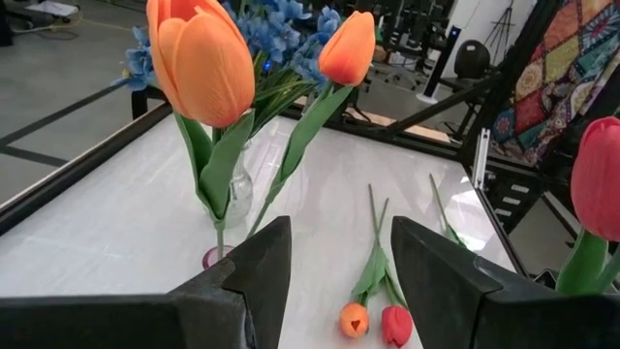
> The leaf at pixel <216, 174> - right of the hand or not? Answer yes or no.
No.
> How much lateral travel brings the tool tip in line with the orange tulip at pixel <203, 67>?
4.4 cm left, roughly.
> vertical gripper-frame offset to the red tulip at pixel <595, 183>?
1.5 cm up.
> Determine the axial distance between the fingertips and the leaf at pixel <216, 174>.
4.9 cm.
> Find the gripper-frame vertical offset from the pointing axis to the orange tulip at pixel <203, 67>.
Shift 5.4 cm up.
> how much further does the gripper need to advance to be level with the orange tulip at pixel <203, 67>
About 0.6 cm along the axis.
